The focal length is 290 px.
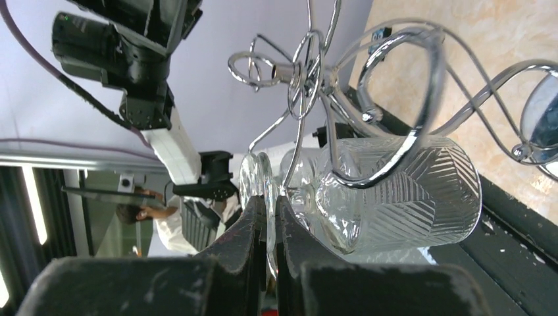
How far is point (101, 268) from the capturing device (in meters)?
0.033

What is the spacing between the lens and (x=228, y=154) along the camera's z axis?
2.048ft

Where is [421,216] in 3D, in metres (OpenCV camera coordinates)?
(0.072, 0.029, 0.144)

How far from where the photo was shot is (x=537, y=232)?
0.328 m

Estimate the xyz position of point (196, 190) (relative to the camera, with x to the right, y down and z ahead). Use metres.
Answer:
(-0.172, 0.064, 0.592)

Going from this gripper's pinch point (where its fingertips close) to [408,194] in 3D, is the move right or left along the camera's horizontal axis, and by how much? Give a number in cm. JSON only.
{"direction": "right", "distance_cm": 6.9}

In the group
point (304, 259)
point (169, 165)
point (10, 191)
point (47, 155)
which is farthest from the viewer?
point (10, 191)

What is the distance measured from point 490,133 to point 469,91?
0.081 meters

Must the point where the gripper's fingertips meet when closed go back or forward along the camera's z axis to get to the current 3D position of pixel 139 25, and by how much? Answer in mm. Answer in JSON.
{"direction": "forward", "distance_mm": 103}

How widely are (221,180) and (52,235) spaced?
3.658m

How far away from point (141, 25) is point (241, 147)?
24.50 inches

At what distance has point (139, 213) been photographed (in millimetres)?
1568

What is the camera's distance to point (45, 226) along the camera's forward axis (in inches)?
119.61

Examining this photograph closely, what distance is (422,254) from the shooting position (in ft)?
1.571

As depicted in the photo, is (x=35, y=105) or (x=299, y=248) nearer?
(x=299, y=248)

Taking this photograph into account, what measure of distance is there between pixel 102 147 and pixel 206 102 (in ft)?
1.046

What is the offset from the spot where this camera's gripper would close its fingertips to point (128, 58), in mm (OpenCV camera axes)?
(-173, -139, 183)

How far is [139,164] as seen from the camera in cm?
82.2

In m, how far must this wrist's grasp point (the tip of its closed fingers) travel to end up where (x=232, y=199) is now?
0.596

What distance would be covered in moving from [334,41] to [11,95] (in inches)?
32.24

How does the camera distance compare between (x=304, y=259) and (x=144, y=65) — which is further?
(x=144, y=65)

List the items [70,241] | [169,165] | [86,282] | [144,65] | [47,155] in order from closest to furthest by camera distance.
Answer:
[86,282] → [144,65] → [169,165] → [47,155] → [70,241]

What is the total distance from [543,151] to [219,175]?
0.511 meters

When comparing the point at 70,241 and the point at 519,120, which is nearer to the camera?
the point at 519,120

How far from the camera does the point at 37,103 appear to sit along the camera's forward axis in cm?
70.3

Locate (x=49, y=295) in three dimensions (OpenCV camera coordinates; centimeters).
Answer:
(-2.5, 1.5, 3.1)

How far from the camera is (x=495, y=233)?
14.59 inches
